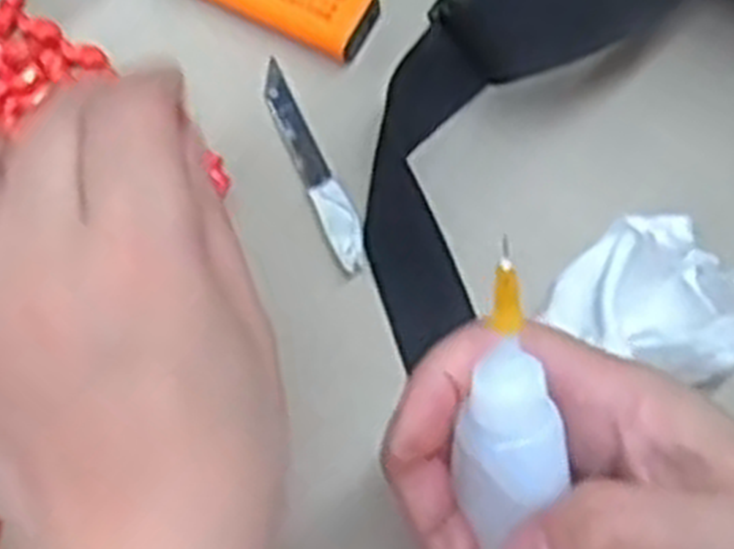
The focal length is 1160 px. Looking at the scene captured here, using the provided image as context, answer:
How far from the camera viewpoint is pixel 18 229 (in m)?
0.231

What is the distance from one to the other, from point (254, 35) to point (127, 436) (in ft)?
0.664

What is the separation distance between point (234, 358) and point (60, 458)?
4.1cm

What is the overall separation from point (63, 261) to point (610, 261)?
0.535 ft

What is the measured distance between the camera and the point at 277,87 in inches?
15.18

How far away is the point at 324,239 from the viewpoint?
1.184 feet

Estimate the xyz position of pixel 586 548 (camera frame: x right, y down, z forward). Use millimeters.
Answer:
(47, 58, 246)

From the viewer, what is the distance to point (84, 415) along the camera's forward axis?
0.228 metres

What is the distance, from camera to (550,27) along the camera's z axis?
0.342 meters

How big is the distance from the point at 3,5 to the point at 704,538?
11.23 inches

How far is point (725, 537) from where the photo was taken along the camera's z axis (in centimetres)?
24.8

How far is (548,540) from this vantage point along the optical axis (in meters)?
0.254

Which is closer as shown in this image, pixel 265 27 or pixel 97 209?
pixel 97 209

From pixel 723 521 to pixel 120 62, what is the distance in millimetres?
254

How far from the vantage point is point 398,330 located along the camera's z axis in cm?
35.1

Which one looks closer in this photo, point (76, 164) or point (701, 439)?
point (76, 164)

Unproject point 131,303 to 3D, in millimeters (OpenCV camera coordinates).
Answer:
(-45, 6, 221)

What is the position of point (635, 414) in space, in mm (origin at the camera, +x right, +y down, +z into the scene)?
(62, 33, 271)

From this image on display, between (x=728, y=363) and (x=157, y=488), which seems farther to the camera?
(x=728, y=363)

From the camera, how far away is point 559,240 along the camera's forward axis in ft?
1.192

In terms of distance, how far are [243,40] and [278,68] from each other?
0.017 m

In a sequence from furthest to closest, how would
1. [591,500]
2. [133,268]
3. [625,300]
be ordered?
[625,300] > [591,500] > [133,268]

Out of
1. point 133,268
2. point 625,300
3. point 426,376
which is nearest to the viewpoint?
point 133,268
